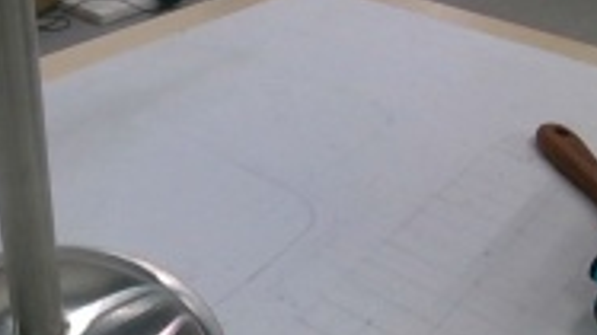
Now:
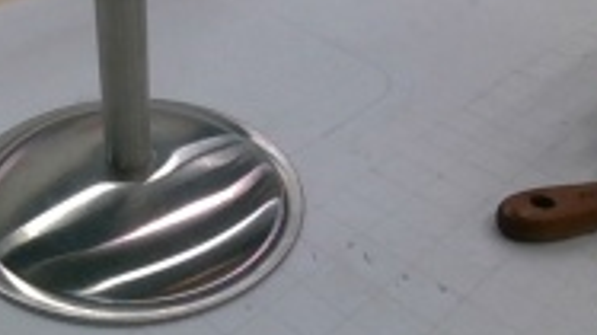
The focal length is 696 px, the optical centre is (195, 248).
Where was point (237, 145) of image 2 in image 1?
[154, 298]
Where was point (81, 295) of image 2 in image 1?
out of view
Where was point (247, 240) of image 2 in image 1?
out of view
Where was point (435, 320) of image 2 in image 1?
out of view
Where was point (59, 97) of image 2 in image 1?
out of view
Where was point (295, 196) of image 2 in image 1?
out of view
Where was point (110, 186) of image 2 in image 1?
out of view
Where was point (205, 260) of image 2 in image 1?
out of view
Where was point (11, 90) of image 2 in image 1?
out of view
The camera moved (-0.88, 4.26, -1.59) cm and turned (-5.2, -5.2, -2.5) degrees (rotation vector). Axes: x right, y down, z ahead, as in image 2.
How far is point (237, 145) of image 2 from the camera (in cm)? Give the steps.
In image 1: (154, 298)
Lens distortion: small
With the camera's turn undone = (154, 298) rotated by (5.2, 5.2, 2.5) degrees = (217, 234)
Disparity in y = 234 − 145 = 89 px
Pixels from centre = 234 − 248 = -14 px
Depth = (focal length × move down − pixels from centre × move ahead) ÷ disparity = (696 × 4.26 − (-14) × (-1.59)) ÷ 89 = (2964.96 − 22.26) ÷ 89 = 2942.7 ÷ 89 = 33.1 cm
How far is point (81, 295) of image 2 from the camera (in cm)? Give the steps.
In image 1: out of view, so can't triangulate
Depth by eye ≈ 25.6 cm
